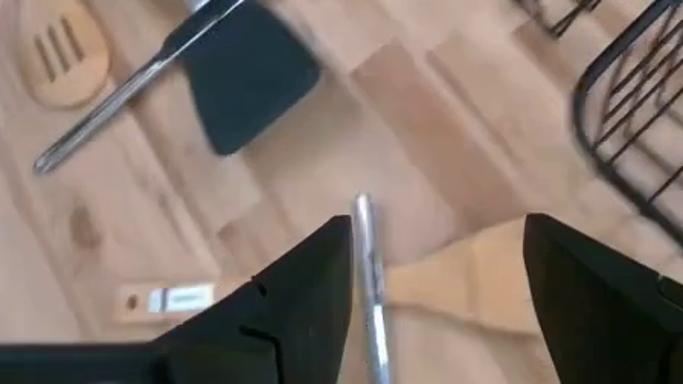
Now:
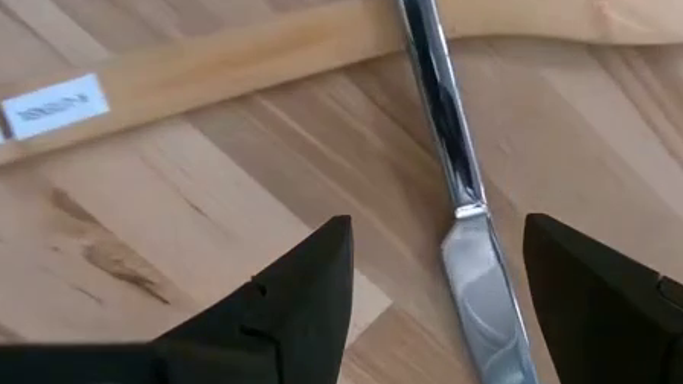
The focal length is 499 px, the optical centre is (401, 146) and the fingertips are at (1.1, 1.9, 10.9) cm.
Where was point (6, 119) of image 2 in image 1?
[166, 298]
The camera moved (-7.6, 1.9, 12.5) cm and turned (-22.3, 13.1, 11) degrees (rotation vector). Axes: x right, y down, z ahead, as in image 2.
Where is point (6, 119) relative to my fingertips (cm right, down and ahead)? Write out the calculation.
Same point in image 1: (166, 298)
Lens distortion: too large to triangulate
Estimated depth: about 14.3 cm
Right of the camera: about -11.5 cm
Down from the camera: about -0.8 cm
From the fingertips = (right, down, depth) - fingertips = (-11.5, -0.8, 14.3) - (1.1, 1.9, 10.9) = (-12.6, -2.7, 3.4) cm
Between the fingers? no
